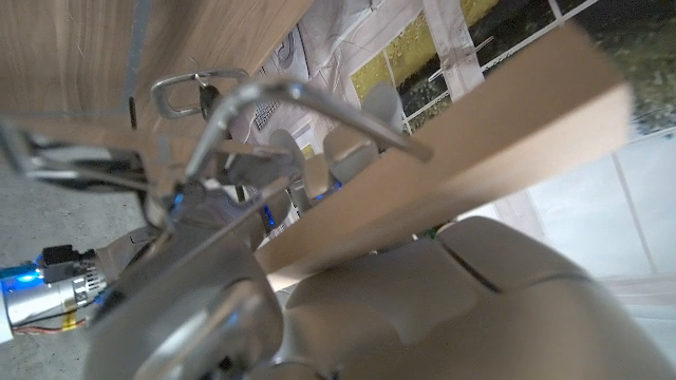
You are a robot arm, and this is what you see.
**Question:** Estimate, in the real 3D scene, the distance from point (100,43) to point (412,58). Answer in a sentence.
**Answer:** The distance from point (100,43) to point (412,58) is 48.3 centimetres.

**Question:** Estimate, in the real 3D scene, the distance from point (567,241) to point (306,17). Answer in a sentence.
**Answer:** The distance from point (567,241) to point (306,17) is 56.0 centimetres.

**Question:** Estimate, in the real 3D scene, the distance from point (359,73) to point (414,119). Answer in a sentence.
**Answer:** The distance from point (359,73) to point (414,119) is 14.3 centimetres.

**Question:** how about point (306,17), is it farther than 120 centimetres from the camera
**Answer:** nope

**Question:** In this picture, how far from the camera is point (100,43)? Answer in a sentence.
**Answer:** Point (100,43) lies at roughly 36.4 centimetres from the camera.

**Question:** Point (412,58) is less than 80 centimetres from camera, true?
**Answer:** yep

